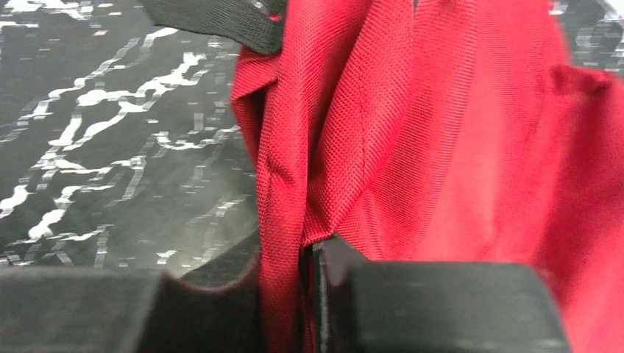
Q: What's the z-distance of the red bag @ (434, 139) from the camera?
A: 14.5 centimetres
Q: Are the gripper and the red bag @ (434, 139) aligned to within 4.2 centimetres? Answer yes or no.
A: No
